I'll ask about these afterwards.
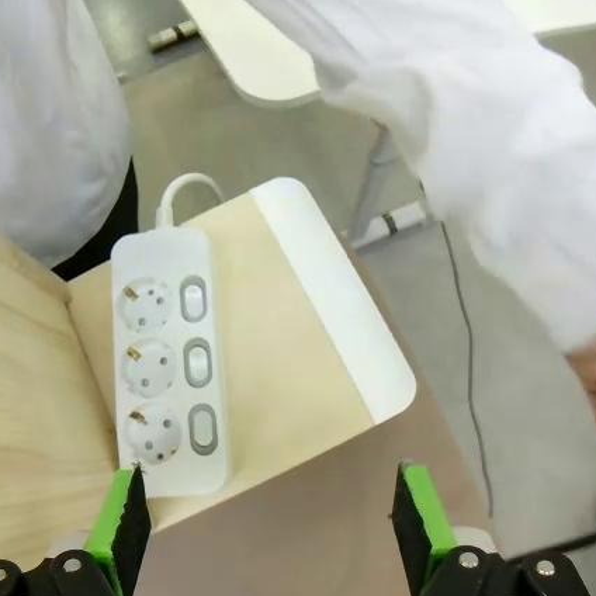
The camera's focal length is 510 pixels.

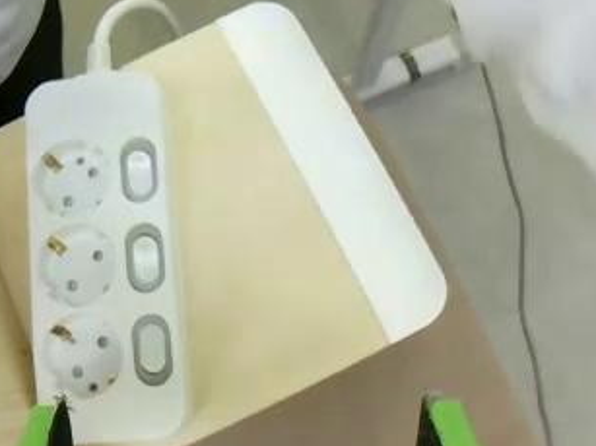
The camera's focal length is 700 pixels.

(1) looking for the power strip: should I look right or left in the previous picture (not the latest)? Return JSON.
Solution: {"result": "left"}
